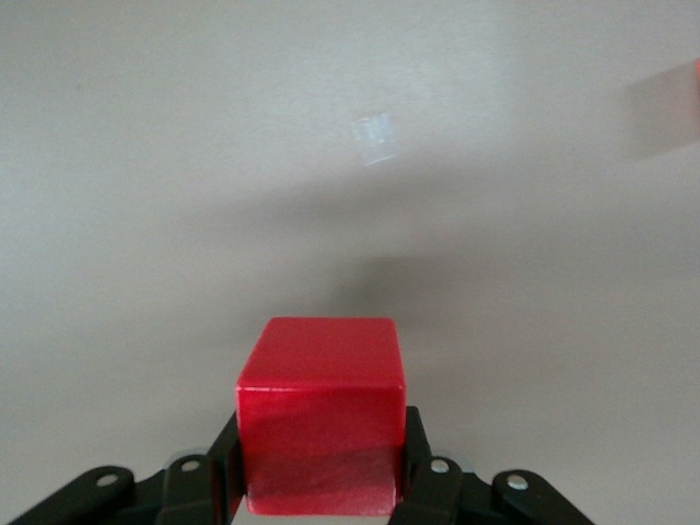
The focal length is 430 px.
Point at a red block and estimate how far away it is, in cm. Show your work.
Location: (319, 387)
Endpoints: (237, 416), (404, 416)
Size in the image = 404 − 237 = 167 px
Physical size ≈ 5.1 cm
Distance from the camera = focal length × physical size ÷ size in the image = 430 × 5.1 ÷ 167 = 13.1 cm
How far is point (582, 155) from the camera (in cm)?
28.4
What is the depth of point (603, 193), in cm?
29.1
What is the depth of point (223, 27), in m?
0.27
